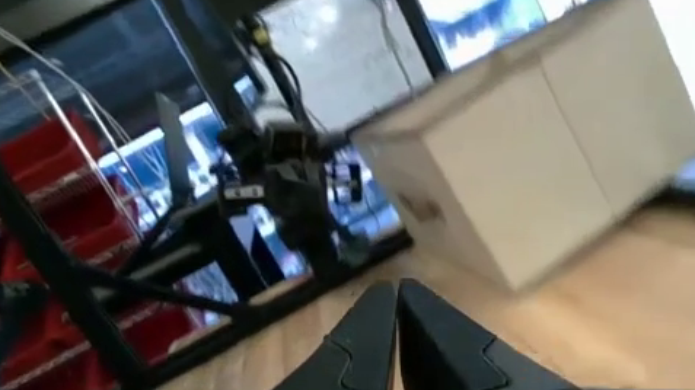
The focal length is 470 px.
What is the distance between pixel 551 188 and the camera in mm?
478

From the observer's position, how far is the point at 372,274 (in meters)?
0.748

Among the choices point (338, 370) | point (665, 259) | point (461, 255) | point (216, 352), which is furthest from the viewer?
point (216, 352)

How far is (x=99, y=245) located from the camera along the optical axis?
6.028 feet

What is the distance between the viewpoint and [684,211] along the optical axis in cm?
47.6

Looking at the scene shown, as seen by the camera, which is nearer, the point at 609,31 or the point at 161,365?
the point at 609,31

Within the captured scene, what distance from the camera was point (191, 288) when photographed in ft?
3.680

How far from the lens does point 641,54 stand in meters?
0.484

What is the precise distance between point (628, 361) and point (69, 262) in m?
0.731

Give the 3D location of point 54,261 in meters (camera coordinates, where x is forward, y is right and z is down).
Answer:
(0.705, -0.439, 0.100)

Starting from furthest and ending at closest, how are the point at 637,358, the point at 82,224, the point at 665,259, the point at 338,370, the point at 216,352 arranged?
1. the point at 82,224
2. the point at 216,352
3. the point at 665,259
4. the point at 637,358
5. the point at 338,370

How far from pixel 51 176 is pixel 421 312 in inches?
82.39

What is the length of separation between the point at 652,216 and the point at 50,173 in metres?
1.988

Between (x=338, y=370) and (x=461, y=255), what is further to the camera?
(x=461, y=255)

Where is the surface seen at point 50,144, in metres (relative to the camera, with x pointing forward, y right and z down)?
(1.865, -1.161, -0.195)

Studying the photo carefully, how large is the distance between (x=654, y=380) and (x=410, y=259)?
16.92 inches

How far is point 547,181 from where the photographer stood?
18.75 inches

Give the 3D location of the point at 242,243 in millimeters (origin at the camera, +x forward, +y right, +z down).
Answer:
(1125, -249, 117)

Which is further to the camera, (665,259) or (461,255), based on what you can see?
(461,255)

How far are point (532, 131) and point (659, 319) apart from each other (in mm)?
203

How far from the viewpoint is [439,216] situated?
0.545 m

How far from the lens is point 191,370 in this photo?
74.3 centimetres

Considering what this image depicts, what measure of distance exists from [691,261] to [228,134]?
524 millimetres
